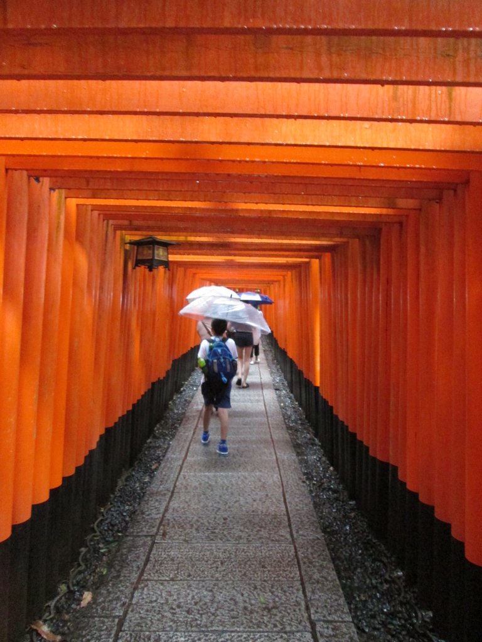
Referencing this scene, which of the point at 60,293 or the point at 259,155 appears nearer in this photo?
the point at 259,155

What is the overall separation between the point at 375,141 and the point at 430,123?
0.93 feet

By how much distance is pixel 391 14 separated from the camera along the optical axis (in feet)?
4.59

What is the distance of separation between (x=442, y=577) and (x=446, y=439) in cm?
88

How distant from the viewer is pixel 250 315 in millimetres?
7961

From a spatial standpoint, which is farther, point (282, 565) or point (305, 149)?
point (282, 565)

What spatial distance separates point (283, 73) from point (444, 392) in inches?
81.4

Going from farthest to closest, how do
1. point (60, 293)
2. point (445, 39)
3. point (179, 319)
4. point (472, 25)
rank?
1. point (179, 319)
2. point (60, 293)
3. point (445, 39)
4. point (472, 25)

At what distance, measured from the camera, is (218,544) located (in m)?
3.79

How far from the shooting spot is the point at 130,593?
3.13 metres

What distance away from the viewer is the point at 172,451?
6160 mm

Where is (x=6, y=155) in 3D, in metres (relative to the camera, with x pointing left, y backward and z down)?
(1.31, -2.48, -0.92)

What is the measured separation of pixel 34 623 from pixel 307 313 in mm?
6155

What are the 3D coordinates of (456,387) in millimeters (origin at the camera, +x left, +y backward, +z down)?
(-1245, -2572, 382)

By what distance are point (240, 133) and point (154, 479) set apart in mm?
4150

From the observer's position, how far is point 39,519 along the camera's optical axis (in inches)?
114

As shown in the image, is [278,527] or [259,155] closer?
[259,155]

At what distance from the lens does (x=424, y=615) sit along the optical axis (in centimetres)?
294

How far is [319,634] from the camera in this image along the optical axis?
2760 mm

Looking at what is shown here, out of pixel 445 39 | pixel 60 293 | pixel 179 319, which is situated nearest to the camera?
pixel 445 39

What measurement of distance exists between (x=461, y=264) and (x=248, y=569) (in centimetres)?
269

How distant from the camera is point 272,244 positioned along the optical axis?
18.1ft

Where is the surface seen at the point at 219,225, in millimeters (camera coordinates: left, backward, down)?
(217, -4457, -958)
